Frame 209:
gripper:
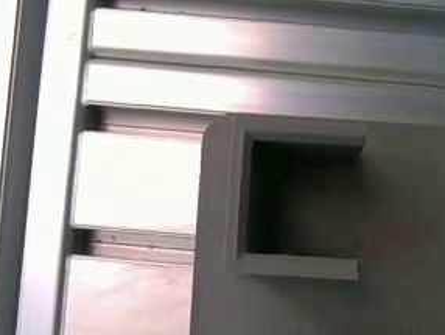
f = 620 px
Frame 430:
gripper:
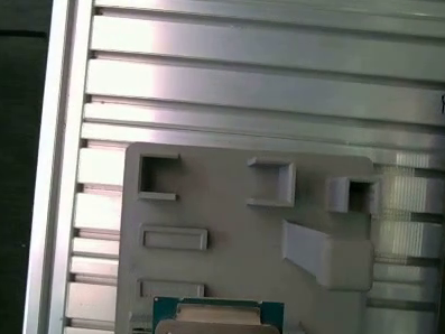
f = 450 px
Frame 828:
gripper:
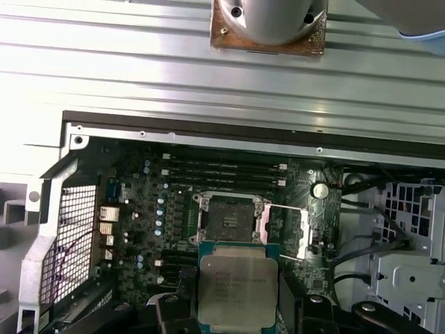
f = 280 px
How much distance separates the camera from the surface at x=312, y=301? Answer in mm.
Roughly 110 millimeters.
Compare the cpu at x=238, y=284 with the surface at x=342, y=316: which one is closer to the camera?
That's the surface at x=342, y=316.
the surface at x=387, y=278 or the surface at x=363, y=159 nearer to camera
The closer one is the surface at x=363, y=159.
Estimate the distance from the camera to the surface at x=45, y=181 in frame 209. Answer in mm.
208 millimeters or so.
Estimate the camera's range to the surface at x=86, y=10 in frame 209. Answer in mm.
Maybe 213 millimeters.
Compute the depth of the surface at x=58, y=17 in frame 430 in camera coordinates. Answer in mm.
Maybe 391 millimeters.
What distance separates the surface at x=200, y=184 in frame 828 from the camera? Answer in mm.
That's 360 millimeters.
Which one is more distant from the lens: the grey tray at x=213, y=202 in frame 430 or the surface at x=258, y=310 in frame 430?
The grey tray at x=213, y=202 in frame 430 is deeper.
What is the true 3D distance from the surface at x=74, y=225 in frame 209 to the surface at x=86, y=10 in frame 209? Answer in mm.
Best guess: 70 millimeters.
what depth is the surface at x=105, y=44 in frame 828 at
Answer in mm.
Maybe 386 millimeters.
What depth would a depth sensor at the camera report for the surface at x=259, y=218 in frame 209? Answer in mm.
About 174 millimeters.
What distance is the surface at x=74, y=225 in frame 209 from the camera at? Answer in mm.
The depth is 206 millimeters.
